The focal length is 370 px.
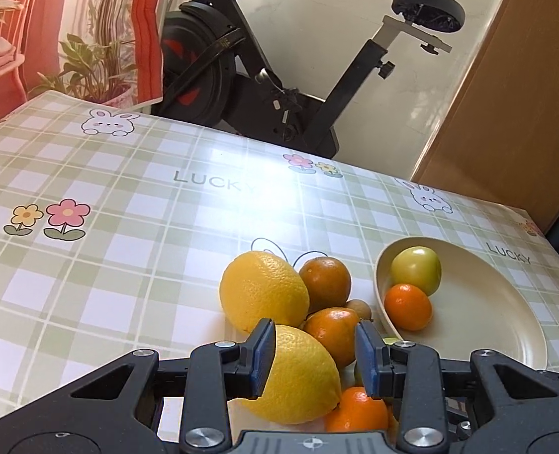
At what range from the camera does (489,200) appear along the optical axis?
0.674 m

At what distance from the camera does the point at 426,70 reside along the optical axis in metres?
1.172

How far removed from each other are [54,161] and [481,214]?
0.599 m

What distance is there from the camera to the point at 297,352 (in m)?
0.186

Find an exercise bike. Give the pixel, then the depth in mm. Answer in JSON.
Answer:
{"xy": [249, 46], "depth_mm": 1044}

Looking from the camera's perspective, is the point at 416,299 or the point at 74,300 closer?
the point at 74,300

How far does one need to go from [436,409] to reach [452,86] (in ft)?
4.490

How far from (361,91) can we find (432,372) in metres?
1.343

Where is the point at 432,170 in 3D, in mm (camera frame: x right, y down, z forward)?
(307, -117, 701)

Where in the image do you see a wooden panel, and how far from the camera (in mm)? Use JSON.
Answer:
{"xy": [545, 77], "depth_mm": 507}

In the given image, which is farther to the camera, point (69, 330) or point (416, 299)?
point (416, 299)

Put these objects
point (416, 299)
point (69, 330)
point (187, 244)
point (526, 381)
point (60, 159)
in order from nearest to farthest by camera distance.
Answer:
1. point (526, 381)
2. point (69, 330)
3. point (416, 299)
4. point (187, 244)
5. point (60, 159)

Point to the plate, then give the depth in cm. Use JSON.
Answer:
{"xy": [496, 317], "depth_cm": 32.7}

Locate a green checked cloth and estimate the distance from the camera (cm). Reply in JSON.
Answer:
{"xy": [123, 212], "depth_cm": 31.1}

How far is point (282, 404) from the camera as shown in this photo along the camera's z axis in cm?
17.6

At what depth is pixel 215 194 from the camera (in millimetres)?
370

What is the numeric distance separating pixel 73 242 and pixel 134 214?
64 millimetres

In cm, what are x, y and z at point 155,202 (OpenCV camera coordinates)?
(-11.6, -2.4, 33.5)

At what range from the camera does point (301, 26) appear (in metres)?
1.243

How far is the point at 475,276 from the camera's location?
359mm

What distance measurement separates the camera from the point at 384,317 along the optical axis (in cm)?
26.4
